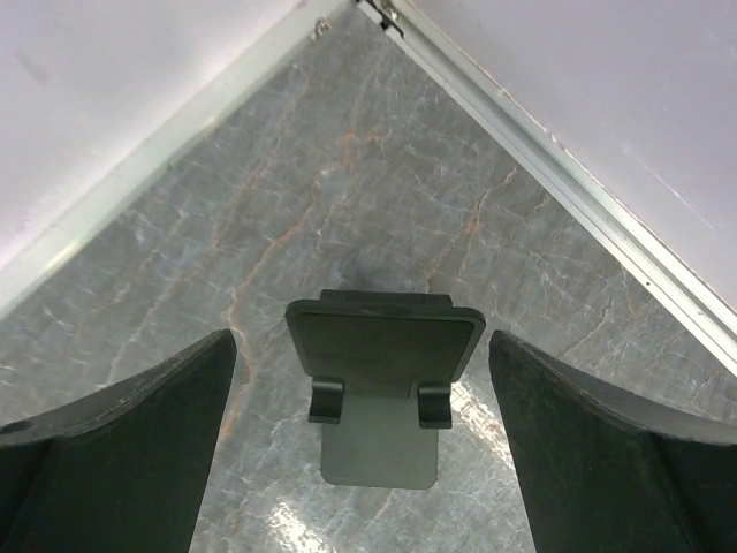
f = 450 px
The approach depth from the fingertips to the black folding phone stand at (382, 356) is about 10 mm.
